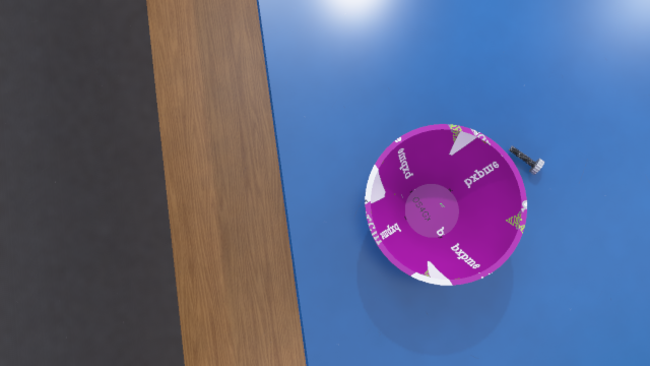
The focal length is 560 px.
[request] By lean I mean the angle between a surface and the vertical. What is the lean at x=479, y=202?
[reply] Approximately 37°.
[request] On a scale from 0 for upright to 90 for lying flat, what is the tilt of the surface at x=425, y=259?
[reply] Approximately 33°.
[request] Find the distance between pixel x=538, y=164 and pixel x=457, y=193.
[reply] Approximately 72 mm.
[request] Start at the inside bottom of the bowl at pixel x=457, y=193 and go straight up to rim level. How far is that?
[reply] Approximately 56 mm.
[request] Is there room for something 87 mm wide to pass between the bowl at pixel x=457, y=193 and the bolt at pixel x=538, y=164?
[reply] No.
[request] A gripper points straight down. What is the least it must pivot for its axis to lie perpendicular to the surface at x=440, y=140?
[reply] Approximately 65°.
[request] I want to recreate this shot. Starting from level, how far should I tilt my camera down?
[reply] Approximately 81°.
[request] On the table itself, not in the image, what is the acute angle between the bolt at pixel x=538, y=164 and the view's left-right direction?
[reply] Approximately 37°.
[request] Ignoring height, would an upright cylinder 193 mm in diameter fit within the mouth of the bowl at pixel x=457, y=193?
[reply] No.
